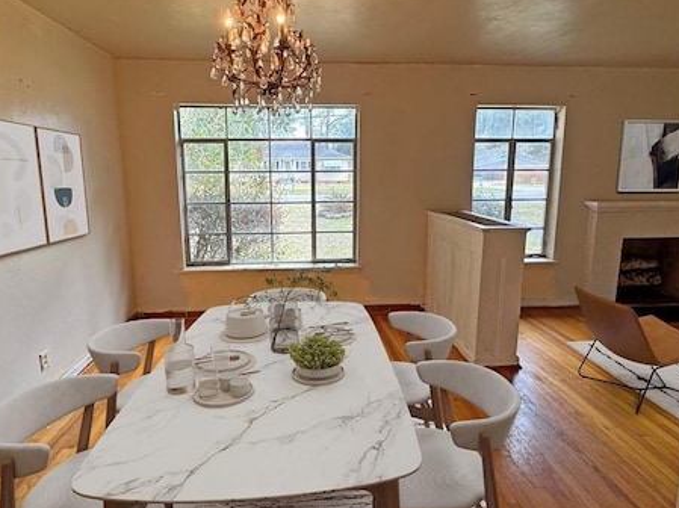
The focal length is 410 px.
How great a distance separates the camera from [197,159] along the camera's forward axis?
4.03 m

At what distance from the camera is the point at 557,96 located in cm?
425

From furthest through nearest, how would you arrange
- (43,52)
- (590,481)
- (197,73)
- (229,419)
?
(197,73) → (43,52) → (590,481) → (229,419)

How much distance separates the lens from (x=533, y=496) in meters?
2.04

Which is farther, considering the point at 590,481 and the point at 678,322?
the point at 678,322

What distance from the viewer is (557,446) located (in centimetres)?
240

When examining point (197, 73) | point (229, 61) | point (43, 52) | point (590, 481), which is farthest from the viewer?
point (197, 73)

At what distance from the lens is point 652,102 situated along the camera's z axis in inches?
172

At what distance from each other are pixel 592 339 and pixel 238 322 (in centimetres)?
343

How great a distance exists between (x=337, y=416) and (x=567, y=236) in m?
4.18

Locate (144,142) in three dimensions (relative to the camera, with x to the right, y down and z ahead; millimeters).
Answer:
(-1895, -1083, 3857)

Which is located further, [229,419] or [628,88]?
[628,88]

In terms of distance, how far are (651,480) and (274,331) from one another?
2.02 m

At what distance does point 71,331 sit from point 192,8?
7.93 ft

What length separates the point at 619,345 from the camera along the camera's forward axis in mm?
2805

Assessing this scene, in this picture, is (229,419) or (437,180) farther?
(437,180)

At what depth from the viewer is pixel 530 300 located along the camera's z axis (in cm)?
465

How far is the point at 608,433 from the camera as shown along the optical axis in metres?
2.52

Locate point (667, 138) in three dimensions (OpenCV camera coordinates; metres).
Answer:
(3.49, -1.25, 4.47)

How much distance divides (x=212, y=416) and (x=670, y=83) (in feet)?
17.8

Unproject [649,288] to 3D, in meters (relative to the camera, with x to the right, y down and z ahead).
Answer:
(3.61, 0.38, 4.97)

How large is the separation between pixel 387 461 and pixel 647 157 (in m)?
4.93

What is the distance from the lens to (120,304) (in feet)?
12.6
